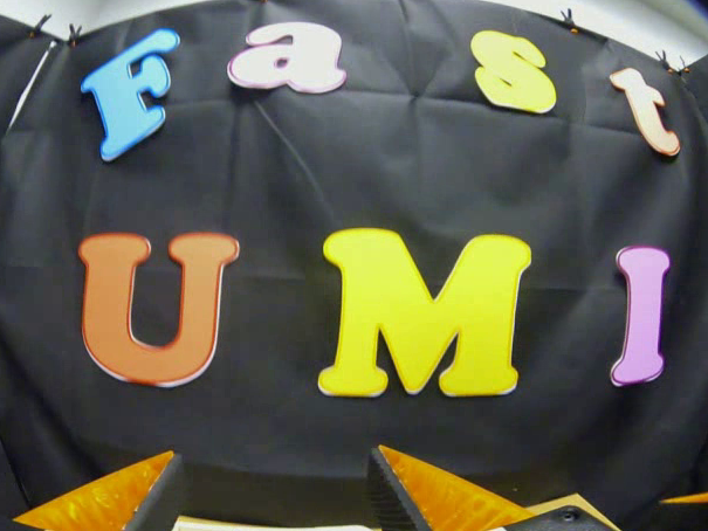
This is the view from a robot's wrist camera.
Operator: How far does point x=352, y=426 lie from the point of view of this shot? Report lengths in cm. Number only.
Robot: 52.1
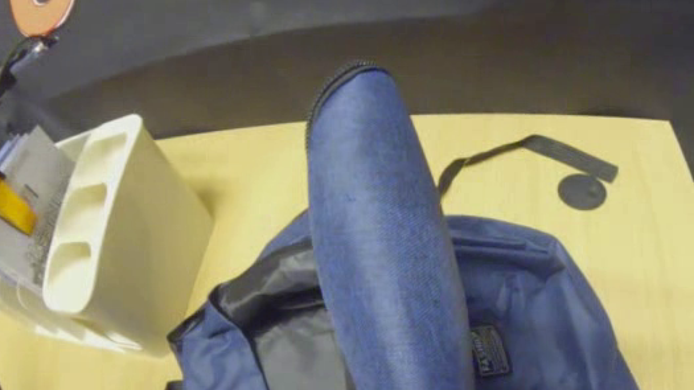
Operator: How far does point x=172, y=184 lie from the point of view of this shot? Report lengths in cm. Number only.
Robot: 49.9
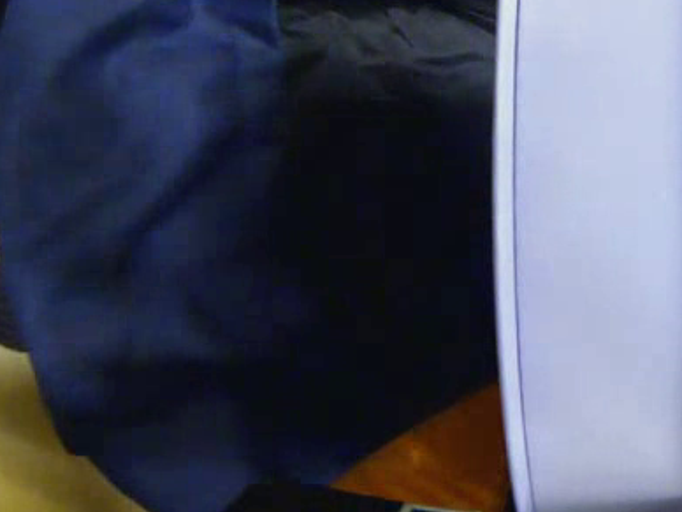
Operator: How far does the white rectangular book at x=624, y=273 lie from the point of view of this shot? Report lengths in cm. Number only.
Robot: 8.0
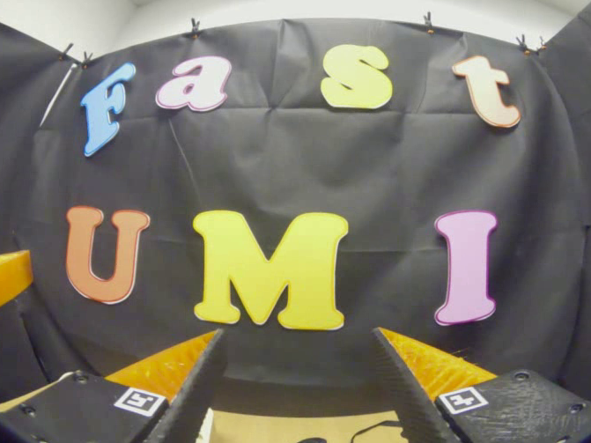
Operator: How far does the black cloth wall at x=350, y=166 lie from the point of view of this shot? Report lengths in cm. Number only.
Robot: 61.5
